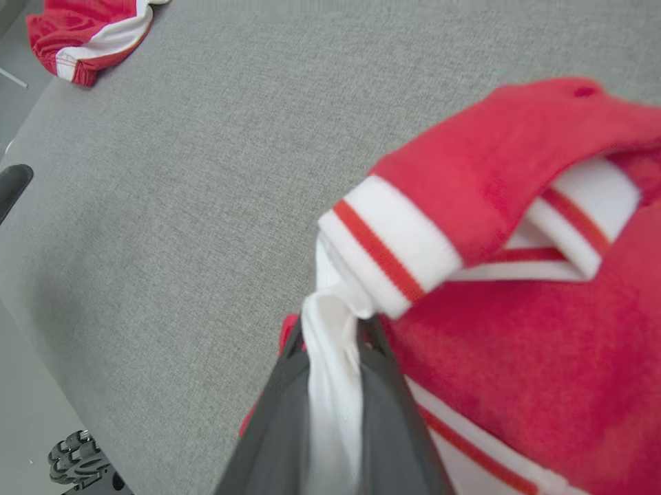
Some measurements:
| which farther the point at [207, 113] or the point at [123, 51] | the point at [123, 51] |
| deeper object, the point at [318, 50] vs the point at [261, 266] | the point at [318, 50] |
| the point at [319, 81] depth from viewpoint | 8.1 inches |
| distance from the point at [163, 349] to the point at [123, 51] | 11.8 inches |
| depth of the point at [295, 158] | 7.5 inches |
